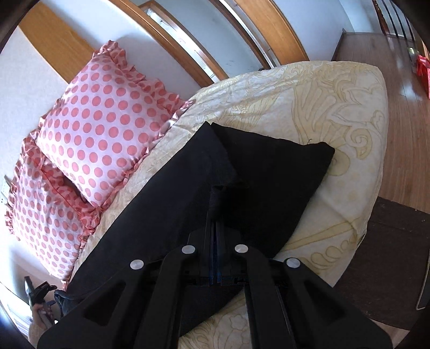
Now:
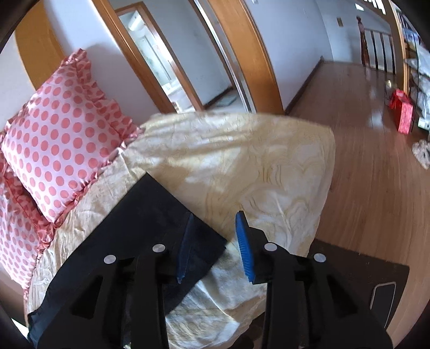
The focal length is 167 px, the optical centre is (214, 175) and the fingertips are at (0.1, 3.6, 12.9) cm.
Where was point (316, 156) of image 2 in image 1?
[375, 83]
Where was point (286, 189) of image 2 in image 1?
[364, 105]
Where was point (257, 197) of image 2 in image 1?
[342, 113]
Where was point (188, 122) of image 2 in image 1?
[244, 80]
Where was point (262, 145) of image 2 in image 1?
[327, 80]
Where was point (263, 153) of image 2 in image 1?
[332, 84]
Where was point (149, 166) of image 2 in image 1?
[213, 119]
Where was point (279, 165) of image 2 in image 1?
[350, 90]
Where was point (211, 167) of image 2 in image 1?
[287, 102]
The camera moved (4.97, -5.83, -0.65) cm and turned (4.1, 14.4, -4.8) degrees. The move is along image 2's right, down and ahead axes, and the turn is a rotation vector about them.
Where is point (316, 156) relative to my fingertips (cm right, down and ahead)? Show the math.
In image 1: (375, 83)
Lens distortion: too large to triangulate
Depth: about 14.5 cm
Right of the camera: about 10.3 cm
Down from the camera: about -2.0 cm
From the fingertips = (right, down, depth) - fingertips = (10.3, -2.0, 14.5) - (0.1, 3.6, 12.9) = (10.2, -5.6, 1.6) cm
Between the fingers? no
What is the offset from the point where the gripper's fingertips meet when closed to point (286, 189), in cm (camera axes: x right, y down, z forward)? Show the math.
In image 1: (364, 105)
Lens distortion: too large to triangulate
Depth: about 13.6 cm
Right of the camera: about 6.2 cm
Down from the camera: about 1.3 cm
From the fingertips = (right, down, depth) - fingertips = (6.2, 1.3, 13.6) - (0.1, 3.6, 12.9) = (6.1, -2.3, 0.7) cm
Between the fingers? no
